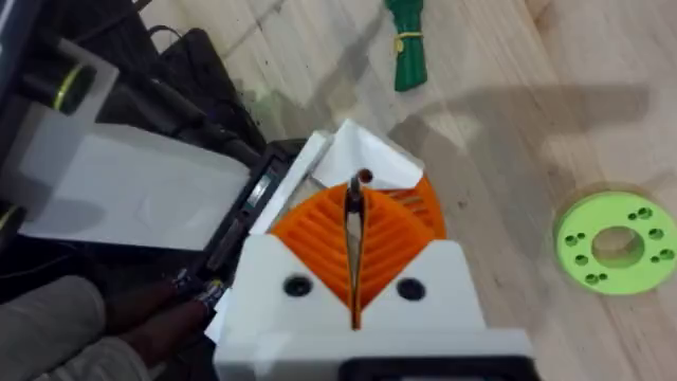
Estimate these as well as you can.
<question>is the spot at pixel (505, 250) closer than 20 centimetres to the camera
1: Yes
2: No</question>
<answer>2: No</answer>
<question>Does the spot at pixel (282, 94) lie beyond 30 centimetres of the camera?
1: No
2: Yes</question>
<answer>2: Yes</answer>
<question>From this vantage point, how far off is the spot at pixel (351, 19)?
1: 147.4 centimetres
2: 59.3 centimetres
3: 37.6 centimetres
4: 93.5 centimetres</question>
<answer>3: 37.6 centimetres</answer>
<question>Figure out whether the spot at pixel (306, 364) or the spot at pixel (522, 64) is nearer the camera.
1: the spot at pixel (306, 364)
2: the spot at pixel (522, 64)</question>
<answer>1: the spot at pixel (306, 364)</answer>
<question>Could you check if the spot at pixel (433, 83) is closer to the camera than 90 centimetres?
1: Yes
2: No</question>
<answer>1: Yes</answer>
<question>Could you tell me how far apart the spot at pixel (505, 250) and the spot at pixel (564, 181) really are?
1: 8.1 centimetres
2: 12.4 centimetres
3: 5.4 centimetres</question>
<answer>1: 8.1 centimetres</answer>
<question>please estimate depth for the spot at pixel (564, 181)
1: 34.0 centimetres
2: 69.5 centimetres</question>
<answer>1: 34.0 centimetres</answer>
